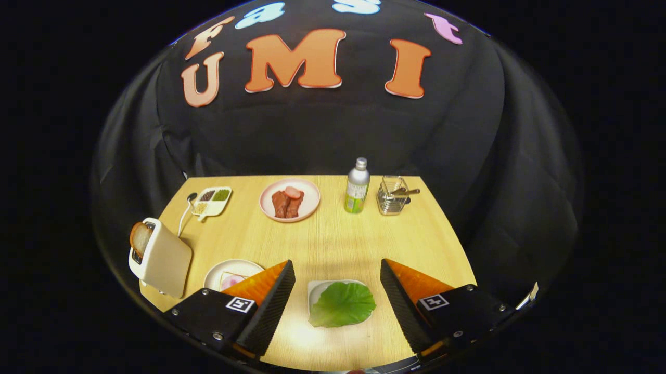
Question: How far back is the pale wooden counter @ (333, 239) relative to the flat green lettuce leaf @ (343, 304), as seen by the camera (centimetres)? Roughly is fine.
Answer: 23

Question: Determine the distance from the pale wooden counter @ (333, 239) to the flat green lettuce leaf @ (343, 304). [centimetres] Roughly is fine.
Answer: 24

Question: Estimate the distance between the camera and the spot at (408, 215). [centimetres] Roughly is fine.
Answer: 56

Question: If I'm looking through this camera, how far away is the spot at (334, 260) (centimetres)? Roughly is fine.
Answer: 40

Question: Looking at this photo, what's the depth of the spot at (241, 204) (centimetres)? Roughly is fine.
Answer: 55

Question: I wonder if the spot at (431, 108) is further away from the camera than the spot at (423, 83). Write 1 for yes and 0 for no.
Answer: 1

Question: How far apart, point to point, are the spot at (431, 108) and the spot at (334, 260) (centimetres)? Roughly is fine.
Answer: 70

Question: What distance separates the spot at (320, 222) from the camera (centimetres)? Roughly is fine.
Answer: 51

